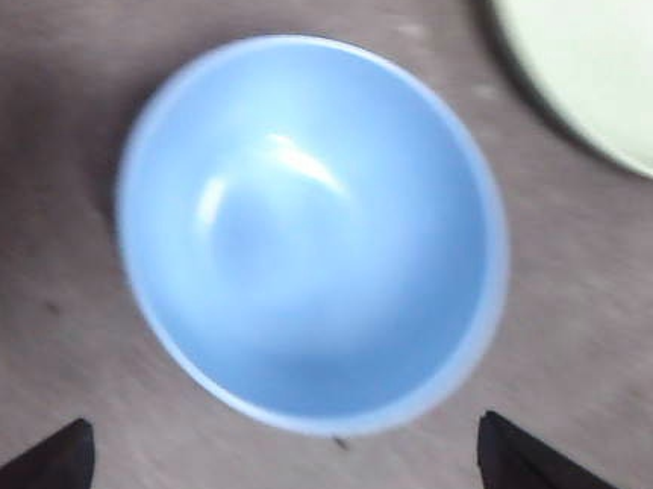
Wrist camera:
What's the camera's distance to the spot at pixel <478, 229>?
Options: 6.9 inches | 16.0 inches | 10.5 inches | 24.4 inches
10.5 inches
So how far away from us is the green plate @ <643, 29> in this picture?
Options: 41.9 inches | 14.5 inches | 24.6 inches
14.5 inches
In this photo, does the blue bowl @ <309, 230> lie less than 4.9 inches from the point the shot was taken from?
Options: No | Yes
No
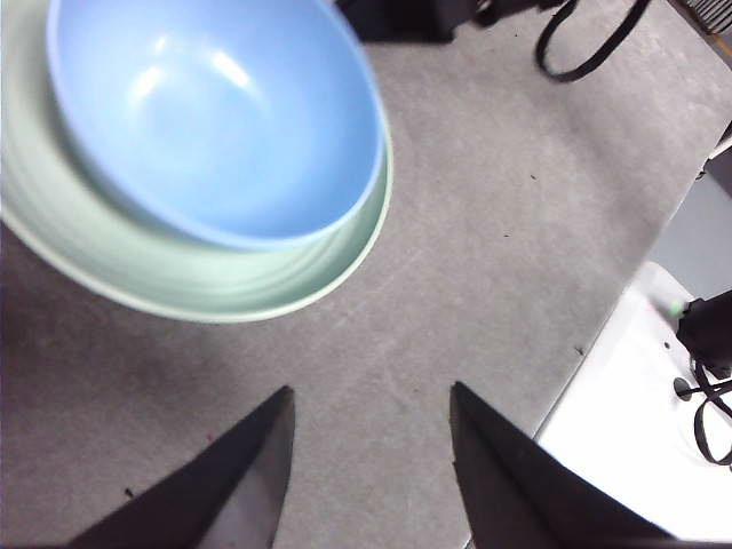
What's the camera's distance to the bowl @ <219, 114>?
Options: 5.2 inches | 11.0 inches | 2.4 inches
11.0 inches
So how far away from us is the spot at pixel <583, 154> in this picture?
Options: 20.4 inches | 38.3 inches
20.4 inches
In this photo, does the spot at pixel <80, 166> lie less than 20 inches from the point the shot was taken from?
Options: Yes | No
Yes
